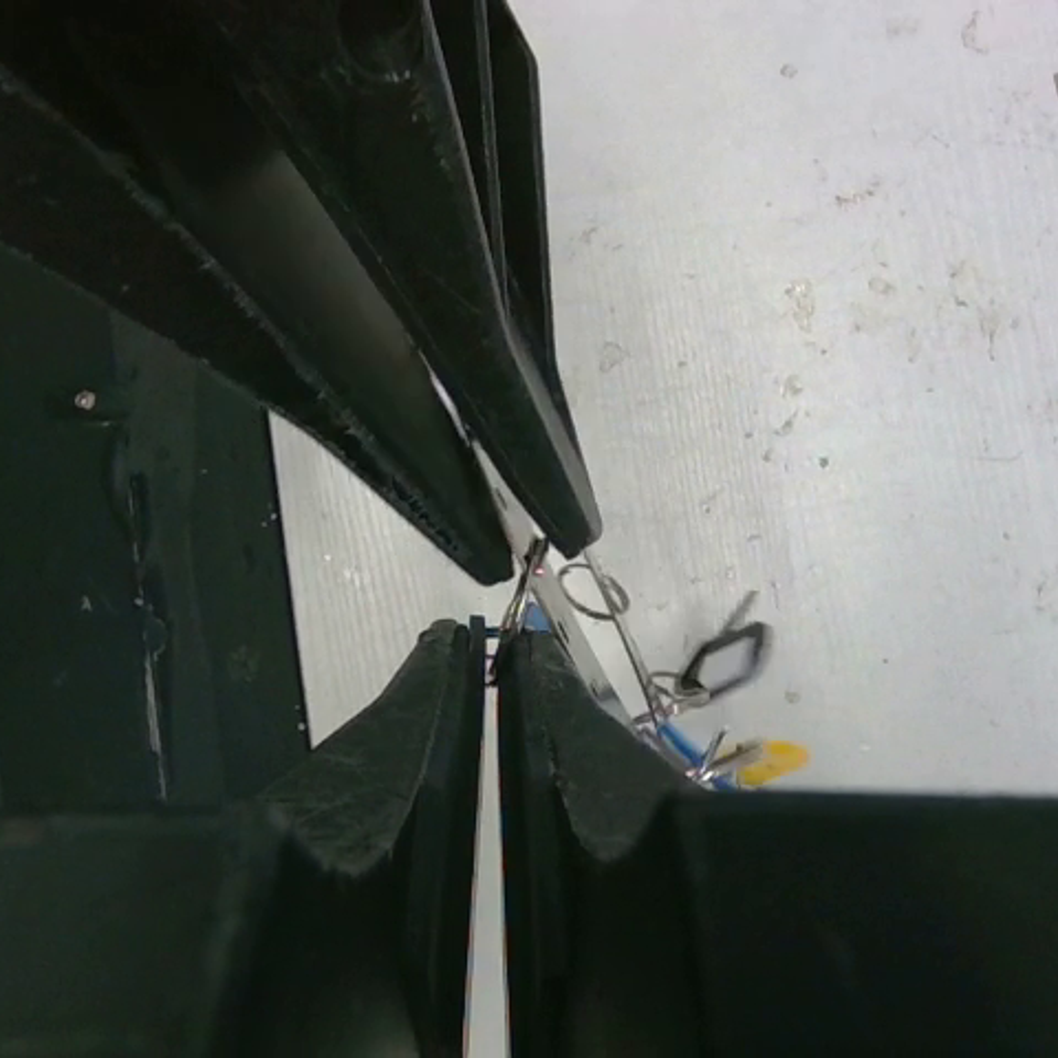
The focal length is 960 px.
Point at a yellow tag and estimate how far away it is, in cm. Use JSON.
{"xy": [785, 754], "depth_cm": 37.5}
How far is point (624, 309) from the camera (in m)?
0.396
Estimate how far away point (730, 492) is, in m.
0.386
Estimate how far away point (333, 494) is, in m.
0.399
